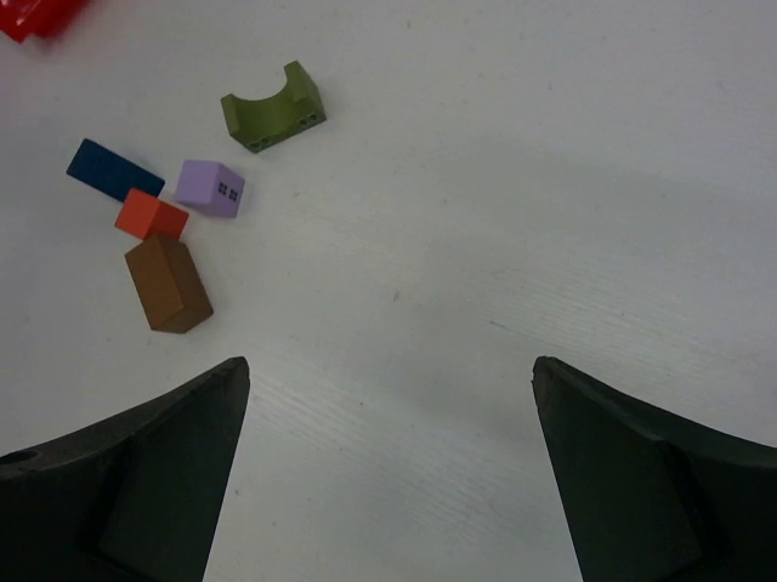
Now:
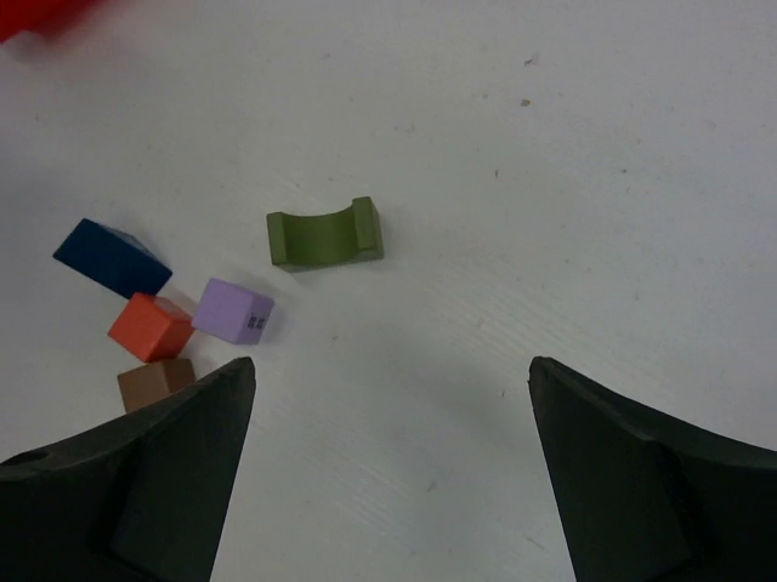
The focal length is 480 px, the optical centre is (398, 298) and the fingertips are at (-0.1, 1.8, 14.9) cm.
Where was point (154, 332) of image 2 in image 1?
[148, 214]
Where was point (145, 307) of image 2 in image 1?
[139, 197]
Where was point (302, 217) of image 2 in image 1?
[251, 101]
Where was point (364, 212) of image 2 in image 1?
[296, 77]
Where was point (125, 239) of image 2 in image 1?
[120, 154]
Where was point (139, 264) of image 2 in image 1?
[133, 174]
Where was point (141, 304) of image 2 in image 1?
[136, 196]
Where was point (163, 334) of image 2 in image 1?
[155, 213]
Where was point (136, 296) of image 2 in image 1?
[132, 191]
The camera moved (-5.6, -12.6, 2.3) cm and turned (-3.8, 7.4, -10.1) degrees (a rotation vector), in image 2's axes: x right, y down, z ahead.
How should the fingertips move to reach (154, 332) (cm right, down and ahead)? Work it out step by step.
In image 1: (148, 214)
Lens distortion: small
With the camera's turn undone = (148, 214) rotated by (3.8, -7.4, 10.1) degrees = (82, 120)
Disparity in y = 120 - 332 = -212 px
Pixels from centre = 120 - 298 = -178 px
Depth = (focal length * move down - pixels from centre * move ahead) / disparity = (480 * (-12.6) - (-178) * 2.3) / (-212) = (-6048 - (-409.4)) / (-212) = -5638.6 / (-212) = 26.6 cm
Right of the camera = (x - centre x) * depth / focal length = (154 - 398) * 26.6 / 480 = -13.5 cm
Down from the camera = (y - centre y) * depth / focal length = (332 - 298) * 26.6 / 480 = 1.9 cm
Offset = (right, down, depth) - fingertips = (-13.5, 1.9, 26.6) - (-0.1, 1.8, 14.9) = (-13.4, 0.1, 11.7) cm
Between the fingers? no
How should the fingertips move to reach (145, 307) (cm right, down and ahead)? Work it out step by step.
In image 1: (139, 197)
Lens distortion: small
With the camera's turn undone = (139, 197) rotated by (3.8, -7.4, 10.1) degrees = (74, 99)
Disparity in y = 99 - 307 = -208 px
Pixels from centre = 99 - 298 = -199 px
Depth = (focal length * move down - pixels from centre * move ahead) / disparity = (480 * (-12.6) - (-199) * 2.3) / (-208) = (-6048 - (-457.7)) / (-208) = -5590.3 / (-208) = 26.9 cm
Right of the camera: about -14.4 cm
Down from the camera: about 0.5 cm
Offset = (right, down, depth) - fingertips = (-14.4, 0.5, 26.9) - (-0.1, 1.8, 14.9) = (-14.3, -1.3, 12.0) cm
Between the fingers? no
